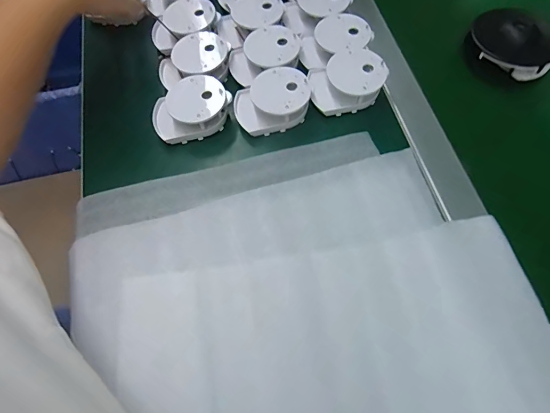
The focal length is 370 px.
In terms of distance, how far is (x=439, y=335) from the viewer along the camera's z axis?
0.294m

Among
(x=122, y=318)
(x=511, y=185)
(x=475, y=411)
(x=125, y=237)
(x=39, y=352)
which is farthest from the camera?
(x=511, y=185)

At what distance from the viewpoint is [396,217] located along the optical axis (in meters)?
0.347

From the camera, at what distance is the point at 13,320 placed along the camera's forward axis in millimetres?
236

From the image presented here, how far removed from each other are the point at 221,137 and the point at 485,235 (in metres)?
0.283

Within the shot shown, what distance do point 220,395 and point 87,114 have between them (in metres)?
0.345

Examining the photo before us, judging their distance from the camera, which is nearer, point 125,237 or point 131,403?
point 131,403

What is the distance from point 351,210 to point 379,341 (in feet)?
0.384

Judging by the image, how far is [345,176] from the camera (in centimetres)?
36.6

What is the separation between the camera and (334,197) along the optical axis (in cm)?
35.4

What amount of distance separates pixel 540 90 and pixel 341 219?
530mm

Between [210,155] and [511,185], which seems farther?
[511,185]

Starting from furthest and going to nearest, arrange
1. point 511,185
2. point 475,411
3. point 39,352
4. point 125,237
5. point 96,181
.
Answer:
point 511,185
point 96,181
point 125,237
point 475,411
point 39,352

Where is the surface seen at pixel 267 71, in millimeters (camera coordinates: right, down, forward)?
(-8, -148, 405)

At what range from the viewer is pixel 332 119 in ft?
1.361

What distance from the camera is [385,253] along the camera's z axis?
0.330 meters

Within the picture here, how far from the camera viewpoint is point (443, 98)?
28.08 inches

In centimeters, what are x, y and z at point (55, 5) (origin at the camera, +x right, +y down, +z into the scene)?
(-19.6, -18.0, 33.1)

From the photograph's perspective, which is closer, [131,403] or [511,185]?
[131,403]

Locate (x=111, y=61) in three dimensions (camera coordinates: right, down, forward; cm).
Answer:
(-20.9, -18.4, 47.1)

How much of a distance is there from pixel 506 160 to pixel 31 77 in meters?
0.713

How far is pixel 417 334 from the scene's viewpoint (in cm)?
29.7

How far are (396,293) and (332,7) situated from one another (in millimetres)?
341
